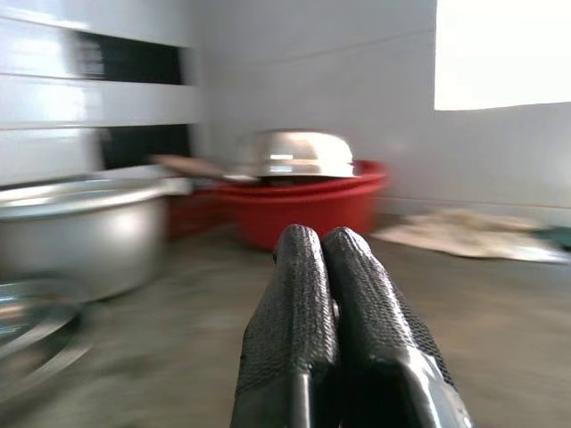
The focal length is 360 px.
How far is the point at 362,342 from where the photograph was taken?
0.194 feet

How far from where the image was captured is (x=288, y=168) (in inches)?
20.43

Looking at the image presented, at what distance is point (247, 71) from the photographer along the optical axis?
2.789 ft

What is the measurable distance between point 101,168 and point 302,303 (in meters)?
0.828

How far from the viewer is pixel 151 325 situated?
0.360 m

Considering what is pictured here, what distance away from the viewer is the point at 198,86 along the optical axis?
0.945 meters

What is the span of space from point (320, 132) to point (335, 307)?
50.6 cm

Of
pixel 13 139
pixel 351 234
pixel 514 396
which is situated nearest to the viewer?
pixel 351 234

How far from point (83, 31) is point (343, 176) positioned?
0.619m

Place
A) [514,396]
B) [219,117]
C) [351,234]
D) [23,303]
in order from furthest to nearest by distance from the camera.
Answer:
[219,117] > [23,303] > [514,396] > [351,234]

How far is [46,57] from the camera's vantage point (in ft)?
2.249

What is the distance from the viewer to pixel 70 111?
2.373 feet

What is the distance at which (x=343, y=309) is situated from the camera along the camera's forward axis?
0.068 metres

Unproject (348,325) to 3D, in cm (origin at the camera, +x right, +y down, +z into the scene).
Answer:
(1.1, 2.0, 6.4)

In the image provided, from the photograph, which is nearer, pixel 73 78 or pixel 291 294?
pixel 291 294

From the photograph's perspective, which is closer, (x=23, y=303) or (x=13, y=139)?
(x=23, y=303)

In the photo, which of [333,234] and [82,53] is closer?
[333,234]

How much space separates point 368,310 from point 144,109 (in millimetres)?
887

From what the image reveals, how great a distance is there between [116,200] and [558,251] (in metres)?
0.535

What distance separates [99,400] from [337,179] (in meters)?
0.367

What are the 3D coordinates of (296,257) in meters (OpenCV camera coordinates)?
(0.002, 0.010, 0.077)

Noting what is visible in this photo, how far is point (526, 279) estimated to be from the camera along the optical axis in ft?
1.274

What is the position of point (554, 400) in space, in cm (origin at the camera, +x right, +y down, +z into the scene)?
(16.7, 11.9, 22.6)
